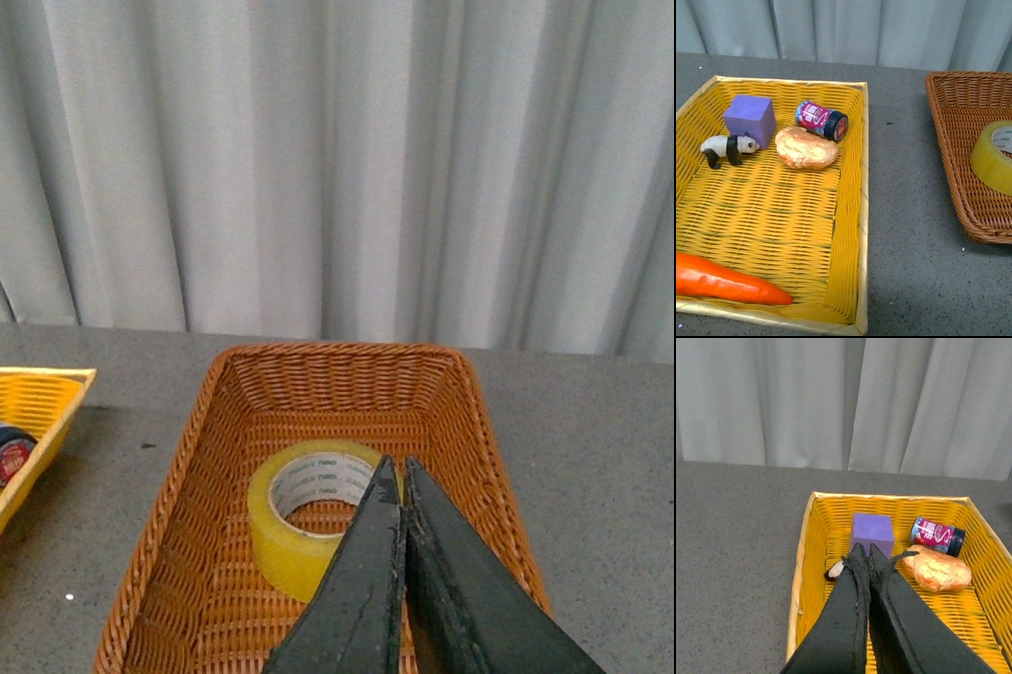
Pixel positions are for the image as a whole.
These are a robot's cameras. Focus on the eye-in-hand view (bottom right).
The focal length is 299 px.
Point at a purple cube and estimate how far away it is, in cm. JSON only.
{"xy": [872, 532], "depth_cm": 43.0}
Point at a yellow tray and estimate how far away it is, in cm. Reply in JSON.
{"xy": [804, 562], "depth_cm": 38.6}
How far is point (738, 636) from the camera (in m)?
0.359
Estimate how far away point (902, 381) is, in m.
0.610
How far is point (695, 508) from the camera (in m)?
0.570
